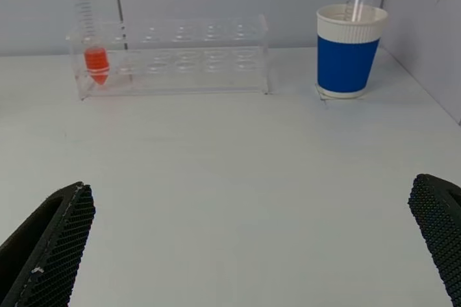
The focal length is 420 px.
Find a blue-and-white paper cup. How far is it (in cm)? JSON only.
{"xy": [347, 39], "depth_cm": 45.5}
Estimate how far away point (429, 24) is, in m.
0.503
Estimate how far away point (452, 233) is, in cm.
10.3
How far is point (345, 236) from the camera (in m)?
0.317
